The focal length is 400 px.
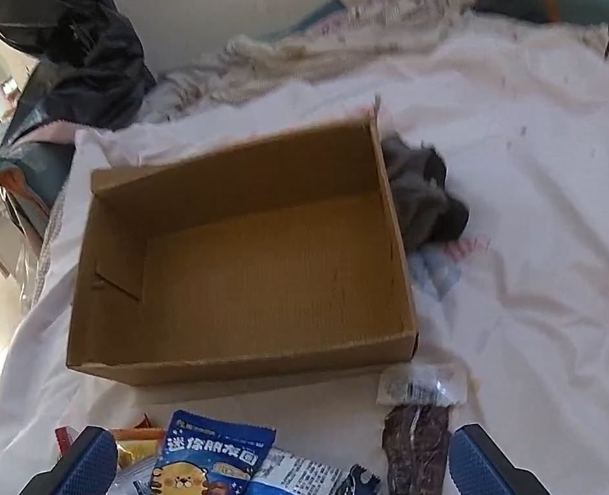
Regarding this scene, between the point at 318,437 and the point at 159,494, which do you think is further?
the point at 318,437

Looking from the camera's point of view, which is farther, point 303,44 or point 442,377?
point 303,44

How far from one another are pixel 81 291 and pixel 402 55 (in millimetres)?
876

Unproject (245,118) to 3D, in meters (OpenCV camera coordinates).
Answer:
(-0.127, -0.292, 0.863)

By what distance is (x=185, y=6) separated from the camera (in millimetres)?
1493

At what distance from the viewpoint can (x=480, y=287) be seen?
0.346 meters

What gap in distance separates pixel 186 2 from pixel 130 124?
3.249 ft

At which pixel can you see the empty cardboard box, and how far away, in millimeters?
[248,265], 399 millimeters

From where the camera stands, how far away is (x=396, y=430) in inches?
10.13

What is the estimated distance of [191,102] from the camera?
1211mm

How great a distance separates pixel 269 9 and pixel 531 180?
1.575 meters

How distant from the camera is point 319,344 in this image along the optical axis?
340mm

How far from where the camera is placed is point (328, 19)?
1494 mm

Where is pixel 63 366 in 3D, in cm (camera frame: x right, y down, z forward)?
(-29.4, 13.5, 41.1)

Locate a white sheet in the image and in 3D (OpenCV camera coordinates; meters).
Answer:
(561,246), at (0.253, -0.012, 0.339)

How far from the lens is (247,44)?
4.102 feet

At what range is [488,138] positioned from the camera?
20.07 inches

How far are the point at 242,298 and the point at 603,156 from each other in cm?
49.6

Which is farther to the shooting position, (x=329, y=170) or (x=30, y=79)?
(x=30, y=79)
